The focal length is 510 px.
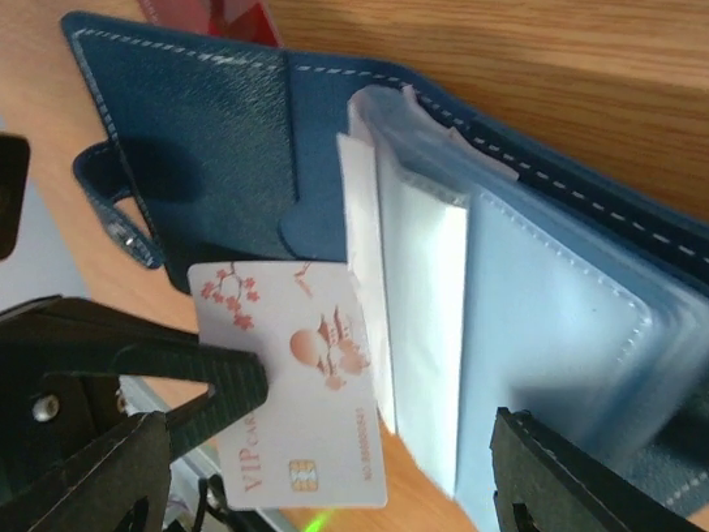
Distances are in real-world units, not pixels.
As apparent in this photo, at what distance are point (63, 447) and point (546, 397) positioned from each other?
13.6cm

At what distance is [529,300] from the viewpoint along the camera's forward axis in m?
0.081

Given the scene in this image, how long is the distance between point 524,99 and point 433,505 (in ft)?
0.505

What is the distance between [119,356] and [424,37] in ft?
0.389

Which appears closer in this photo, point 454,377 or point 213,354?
point 454,377

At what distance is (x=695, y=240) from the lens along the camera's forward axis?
2.87 inches

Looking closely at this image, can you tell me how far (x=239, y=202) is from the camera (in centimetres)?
13.5

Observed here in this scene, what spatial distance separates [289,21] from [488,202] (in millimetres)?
64

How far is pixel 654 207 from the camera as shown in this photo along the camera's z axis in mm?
77

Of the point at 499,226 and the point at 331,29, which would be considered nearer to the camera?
the point at 499,226

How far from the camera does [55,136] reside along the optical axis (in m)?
0.272

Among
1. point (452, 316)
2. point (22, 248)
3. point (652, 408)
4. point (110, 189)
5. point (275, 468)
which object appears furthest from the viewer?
point (22, 248)

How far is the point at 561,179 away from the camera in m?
0.083

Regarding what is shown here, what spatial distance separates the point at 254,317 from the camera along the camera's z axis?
0.155m

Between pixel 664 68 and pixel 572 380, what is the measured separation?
0.046 m

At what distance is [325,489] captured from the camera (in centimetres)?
16.7

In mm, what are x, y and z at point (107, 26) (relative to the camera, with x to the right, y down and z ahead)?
(-54, -52, 107)

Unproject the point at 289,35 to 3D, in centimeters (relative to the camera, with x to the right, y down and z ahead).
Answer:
(-1.4, -5.1, 11.3)

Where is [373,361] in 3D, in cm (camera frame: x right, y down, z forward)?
(0.5, 2.7, 14.7)

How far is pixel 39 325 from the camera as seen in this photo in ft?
0.484

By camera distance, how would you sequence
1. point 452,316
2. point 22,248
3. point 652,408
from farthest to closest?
point 22,248 > point 452,316 > point 652,408

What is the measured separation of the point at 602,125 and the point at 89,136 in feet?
0.752

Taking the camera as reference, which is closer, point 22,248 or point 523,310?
point 523,310
